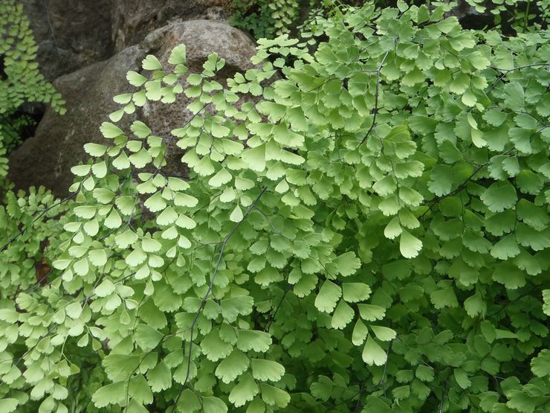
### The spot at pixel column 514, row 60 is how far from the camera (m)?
approx. 0.416 m

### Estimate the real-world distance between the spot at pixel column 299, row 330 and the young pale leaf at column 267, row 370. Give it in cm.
approx. 5.9 cm

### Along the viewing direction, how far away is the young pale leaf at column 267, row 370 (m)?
approx. 0.360 m

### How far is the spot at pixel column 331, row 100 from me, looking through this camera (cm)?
approx. 37.6 cm

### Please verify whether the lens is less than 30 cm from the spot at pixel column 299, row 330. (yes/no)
no

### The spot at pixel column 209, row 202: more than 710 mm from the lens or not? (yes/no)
no

